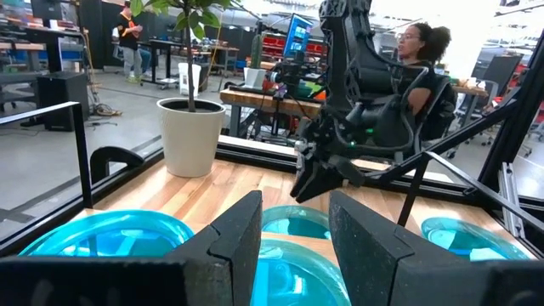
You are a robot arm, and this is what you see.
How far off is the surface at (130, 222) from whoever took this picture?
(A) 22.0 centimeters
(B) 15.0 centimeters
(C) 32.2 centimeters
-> C
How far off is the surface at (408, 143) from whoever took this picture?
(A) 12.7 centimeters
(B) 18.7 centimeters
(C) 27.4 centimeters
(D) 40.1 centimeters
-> D
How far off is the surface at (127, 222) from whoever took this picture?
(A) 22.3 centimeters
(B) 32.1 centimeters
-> B
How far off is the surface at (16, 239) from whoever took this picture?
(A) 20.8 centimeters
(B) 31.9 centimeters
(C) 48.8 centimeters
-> B
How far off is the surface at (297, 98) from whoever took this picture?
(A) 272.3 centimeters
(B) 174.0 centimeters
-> B
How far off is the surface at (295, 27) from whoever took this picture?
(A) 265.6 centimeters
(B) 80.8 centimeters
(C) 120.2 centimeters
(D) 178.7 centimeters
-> A
